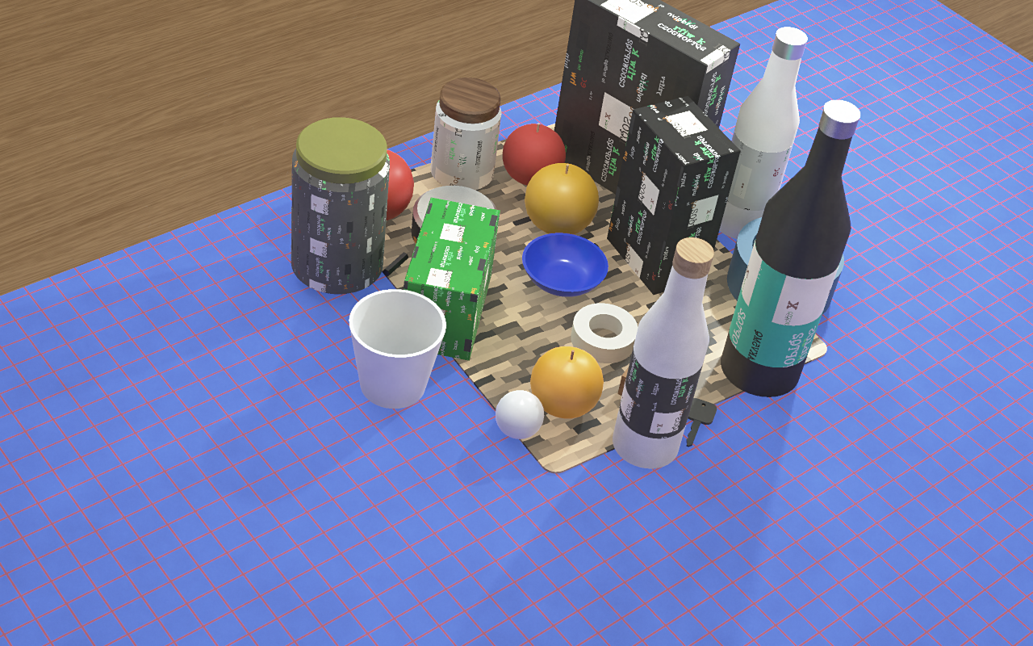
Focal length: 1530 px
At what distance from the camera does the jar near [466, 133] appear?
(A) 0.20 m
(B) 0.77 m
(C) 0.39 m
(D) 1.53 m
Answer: (D)
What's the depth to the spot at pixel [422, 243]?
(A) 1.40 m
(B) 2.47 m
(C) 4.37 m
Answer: (A)
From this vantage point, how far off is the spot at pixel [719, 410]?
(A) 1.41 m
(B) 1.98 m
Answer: (A)
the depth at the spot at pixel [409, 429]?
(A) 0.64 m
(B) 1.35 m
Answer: (B)
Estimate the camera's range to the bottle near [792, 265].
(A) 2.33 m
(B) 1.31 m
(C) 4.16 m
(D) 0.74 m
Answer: (B)
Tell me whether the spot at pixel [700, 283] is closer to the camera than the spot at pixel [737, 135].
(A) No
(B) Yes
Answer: (B)
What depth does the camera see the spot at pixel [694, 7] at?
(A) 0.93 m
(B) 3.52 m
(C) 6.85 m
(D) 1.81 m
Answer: (B)
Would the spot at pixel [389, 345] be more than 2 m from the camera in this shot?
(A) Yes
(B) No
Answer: (B)
